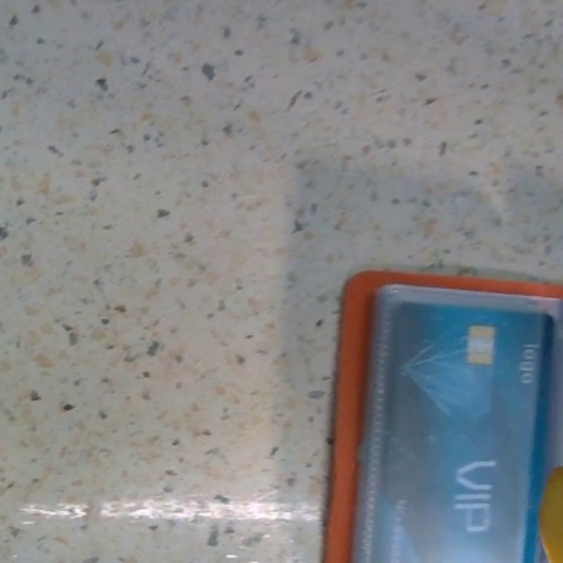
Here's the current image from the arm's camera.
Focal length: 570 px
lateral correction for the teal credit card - right
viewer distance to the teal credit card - 15.8 centimeters
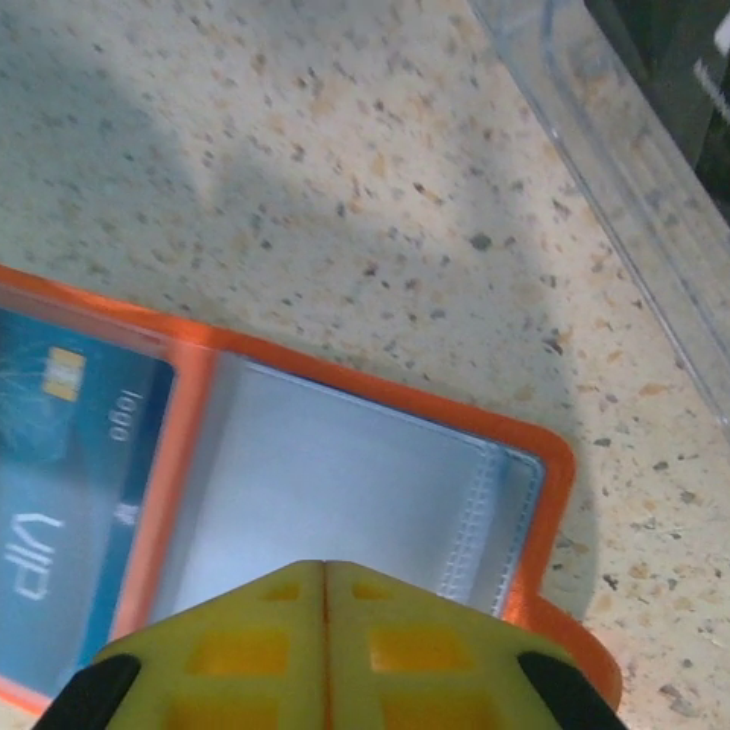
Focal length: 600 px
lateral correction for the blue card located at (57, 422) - left
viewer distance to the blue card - 13.8 centimeters
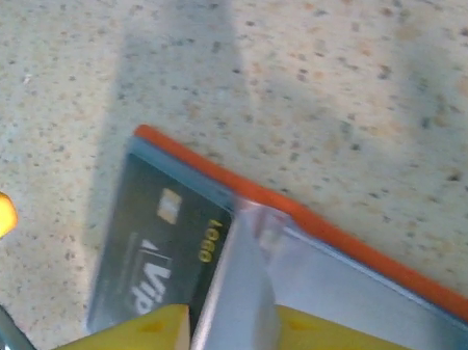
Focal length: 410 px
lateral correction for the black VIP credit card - left
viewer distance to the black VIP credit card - 14.4 centimeters
